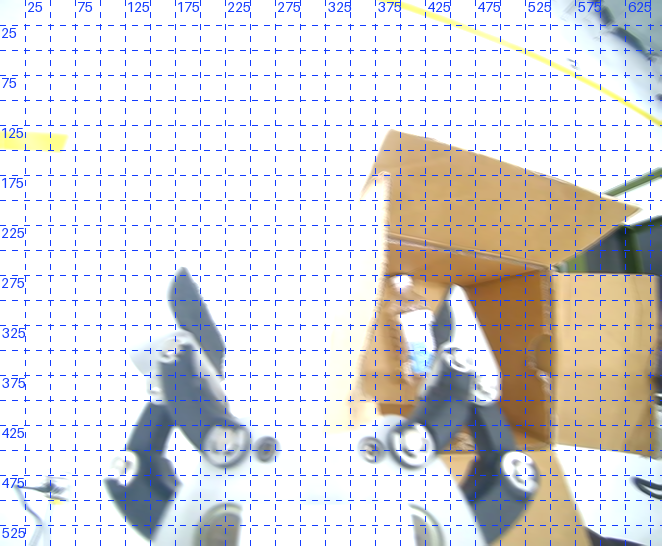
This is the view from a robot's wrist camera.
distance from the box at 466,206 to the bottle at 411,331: 21.3 centimeters
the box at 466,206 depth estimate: 24.5 centimeters
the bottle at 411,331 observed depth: 38.7 centimeters
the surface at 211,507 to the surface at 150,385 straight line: 4.8 centimeters
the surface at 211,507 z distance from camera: 5.0 centimeters
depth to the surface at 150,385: 8.0 centimeters
